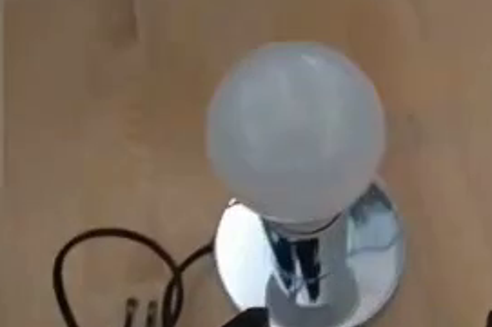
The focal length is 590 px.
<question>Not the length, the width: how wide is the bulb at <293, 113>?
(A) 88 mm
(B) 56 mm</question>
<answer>(B) 56 mm</answer>
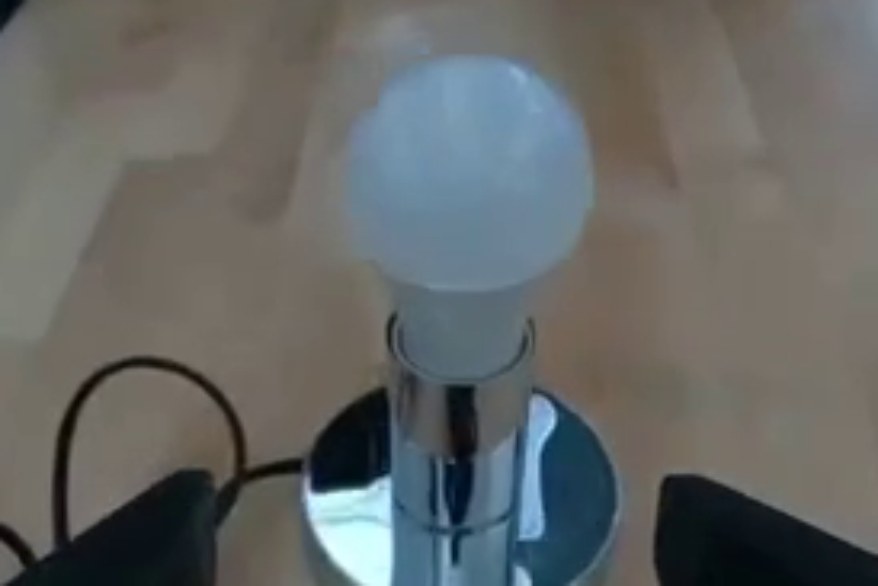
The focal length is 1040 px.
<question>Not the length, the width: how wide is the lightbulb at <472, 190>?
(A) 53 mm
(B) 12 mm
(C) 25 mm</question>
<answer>(A) 53 mm</answer>
